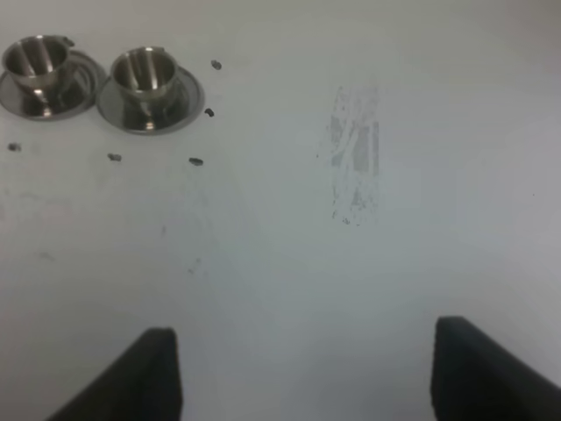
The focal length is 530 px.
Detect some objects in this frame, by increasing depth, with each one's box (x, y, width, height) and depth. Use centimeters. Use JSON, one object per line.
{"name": "metal saucer", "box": [97, 68, 106, 67], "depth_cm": 48.7}
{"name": "metal cup", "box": [110, 46, 69, 71], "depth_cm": 49.1}
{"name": "metal cup", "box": [3, 35, 72, 68], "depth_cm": 50.0}
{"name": "metal saucer", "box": [0, 51, 106, 69], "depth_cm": 51.3}

